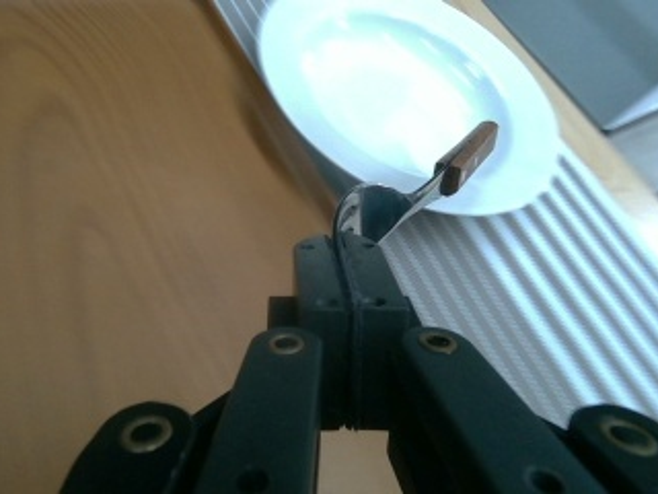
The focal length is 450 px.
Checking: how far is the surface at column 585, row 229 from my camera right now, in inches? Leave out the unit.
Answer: 13.1
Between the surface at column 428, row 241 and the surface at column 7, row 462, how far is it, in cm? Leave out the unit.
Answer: 22.8
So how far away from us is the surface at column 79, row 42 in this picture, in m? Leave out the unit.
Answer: 0.251
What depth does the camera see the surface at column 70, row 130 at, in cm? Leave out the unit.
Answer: 22.2
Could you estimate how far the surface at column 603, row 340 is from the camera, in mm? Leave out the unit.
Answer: 285
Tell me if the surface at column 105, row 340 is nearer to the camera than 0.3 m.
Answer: yes
